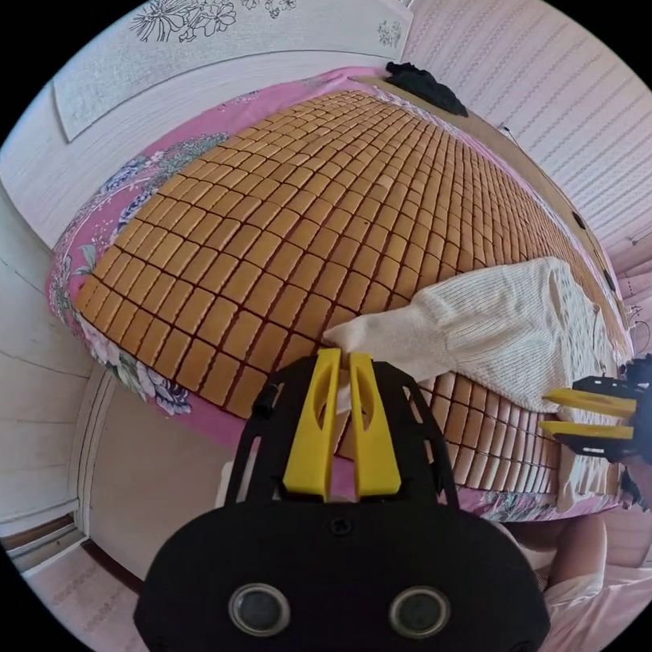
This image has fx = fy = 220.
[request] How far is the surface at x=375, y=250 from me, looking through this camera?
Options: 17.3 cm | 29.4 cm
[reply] 29.4 cm
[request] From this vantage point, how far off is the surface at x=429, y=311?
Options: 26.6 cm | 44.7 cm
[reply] 26.6 cm
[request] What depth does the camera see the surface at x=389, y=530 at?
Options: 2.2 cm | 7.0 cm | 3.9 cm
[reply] 3.9 cm
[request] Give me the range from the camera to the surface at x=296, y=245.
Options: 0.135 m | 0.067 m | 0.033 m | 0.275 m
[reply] 0.275 m
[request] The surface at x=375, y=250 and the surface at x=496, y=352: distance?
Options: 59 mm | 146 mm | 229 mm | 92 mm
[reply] 229 mm
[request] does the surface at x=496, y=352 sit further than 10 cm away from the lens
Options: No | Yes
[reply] Yes
